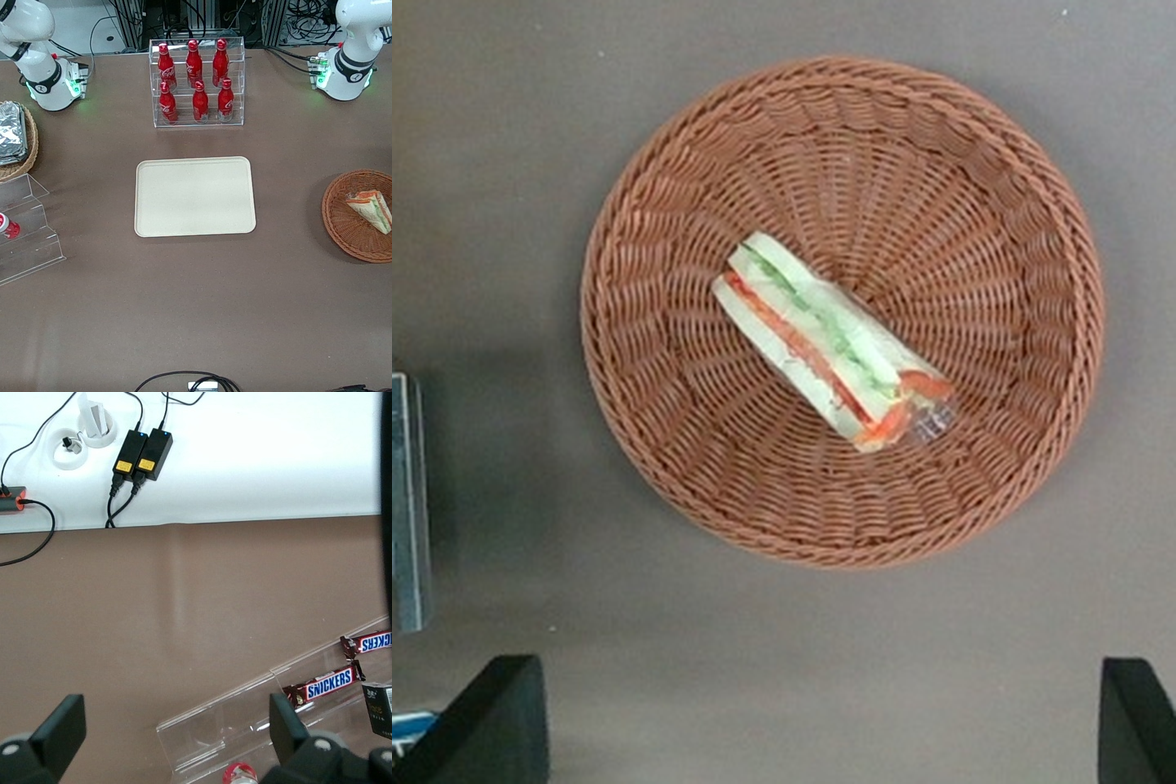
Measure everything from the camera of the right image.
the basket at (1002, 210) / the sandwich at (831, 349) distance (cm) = 14
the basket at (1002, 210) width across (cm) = 29
